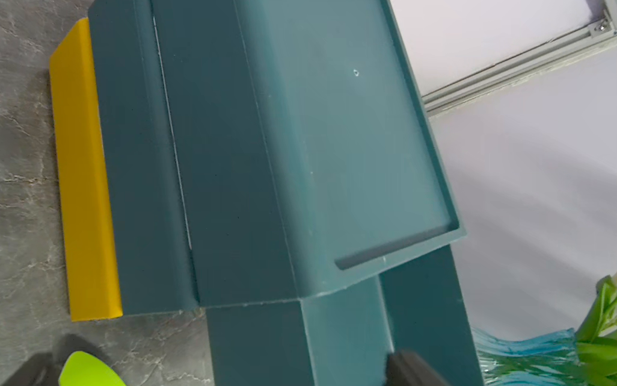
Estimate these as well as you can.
shallower of the point at x=584, y=100 and the point at x=113, y=298: The point at x=113, y=298.
range to the point at x=410, y=96: 31.1cm.
far object the point at x=17, y=383 vs the point at x=322, y=100: The point at x=322, y=100.
point-to-point distance the point at x=17, y=383–the point at x=410, y=177: 23.0cm.
sensor-to-point at x=410, y=177 distance: 26.7cm.
lens-to-point at x=285, y=117 distance: 17.1cm.
